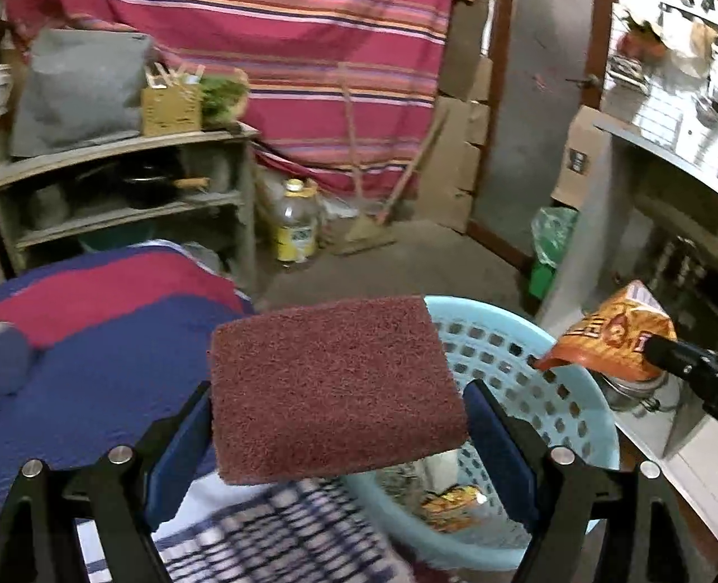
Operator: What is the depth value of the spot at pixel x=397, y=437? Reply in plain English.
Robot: The estimated depth of the spot at pixel x=397, y=437 from the camera is 9.7 cm.
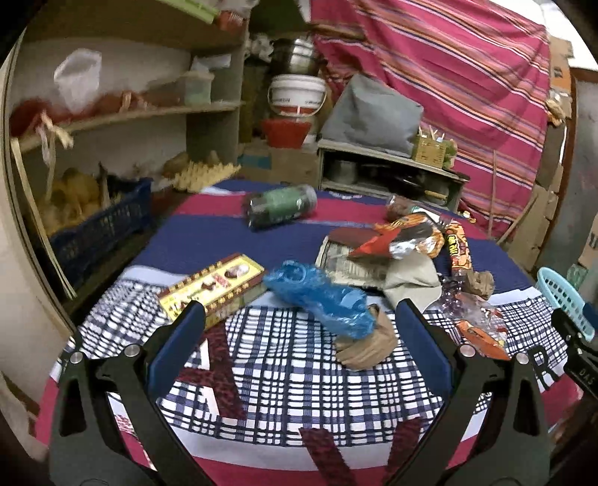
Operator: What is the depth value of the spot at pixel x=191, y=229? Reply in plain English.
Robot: The estimated depth of the spot at pixel x=191, y=229 from the camera is 35.8 cm.
